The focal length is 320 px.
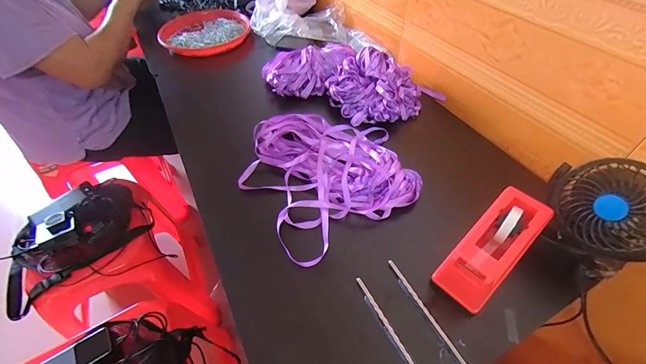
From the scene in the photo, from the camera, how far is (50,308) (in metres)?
0.735

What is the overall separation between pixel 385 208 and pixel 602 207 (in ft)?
0.790

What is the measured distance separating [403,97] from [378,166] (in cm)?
17.6

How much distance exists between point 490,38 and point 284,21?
50.8cm

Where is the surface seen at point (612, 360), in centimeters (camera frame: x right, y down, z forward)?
(48.9, 30.0, 53.1)

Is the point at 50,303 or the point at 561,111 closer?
the point at 561,111

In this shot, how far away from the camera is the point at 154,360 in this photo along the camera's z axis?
572mm

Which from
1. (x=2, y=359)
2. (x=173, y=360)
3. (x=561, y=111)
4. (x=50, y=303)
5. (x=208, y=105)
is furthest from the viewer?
(x=2, y=359)

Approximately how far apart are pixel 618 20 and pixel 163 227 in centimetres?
129.7

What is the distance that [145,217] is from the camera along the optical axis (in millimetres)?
877

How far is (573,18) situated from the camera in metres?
0.401

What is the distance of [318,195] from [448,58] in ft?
1.208

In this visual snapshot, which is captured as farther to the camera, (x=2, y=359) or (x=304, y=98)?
(x=2, y=359)

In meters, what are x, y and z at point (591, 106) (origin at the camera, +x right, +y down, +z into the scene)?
(0.365, -0.103, 0.428)

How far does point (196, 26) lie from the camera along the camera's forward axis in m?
0.933

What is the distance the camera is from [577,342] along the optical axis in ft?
1.893

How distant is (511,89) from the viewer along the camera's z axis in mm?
521

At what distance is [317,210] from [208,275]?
2.824ft

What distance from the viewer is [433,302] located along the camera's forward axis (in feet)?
1.243

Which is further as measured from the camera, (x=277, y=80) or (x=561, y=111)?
(x=277, y=80)

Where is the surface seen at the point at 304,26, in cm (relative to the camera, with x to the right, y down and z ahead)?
(-4.9, -40.9, 83.2)

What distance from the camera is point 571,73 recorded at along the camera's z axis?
430 mm

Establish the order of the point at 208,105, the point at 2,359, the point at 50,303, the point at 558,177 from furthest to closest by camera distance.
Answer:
the point at 2,359 → the point at 208,105 → the point at 50,303 → the point at 558,177
